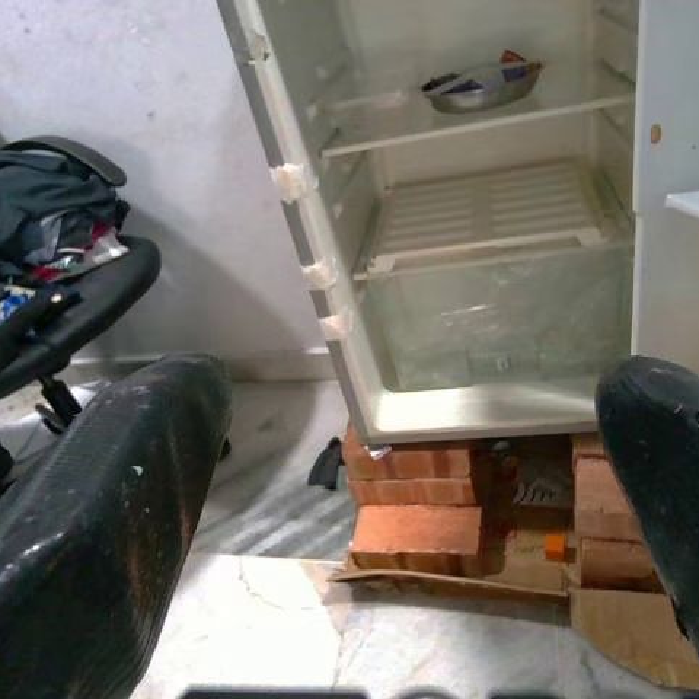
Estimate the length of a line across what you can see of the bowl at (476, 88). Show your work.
Real size ≈ 13.8 cm
Edge pixels: (430, 102), (539, 71)
Apparent size = √((539 − 430)² + (102 − 71)²) = 113 px
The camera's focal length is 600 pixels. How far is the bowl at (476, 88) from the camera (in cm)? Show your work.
Depth = focal length × real size ÷ apparent size = 600 × 13.8 ÷ 113 = 73.3 cm
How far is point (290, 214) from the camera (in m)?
0.707
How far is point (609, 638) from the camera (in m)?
0.769
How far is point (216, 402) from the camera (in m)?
0.092
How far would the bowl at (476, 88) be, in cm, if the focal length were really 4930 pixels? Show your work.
Depth = focal length × real size ÷ apparent size = 4930 × 13.8 ÷ 113 = 602.1 cm
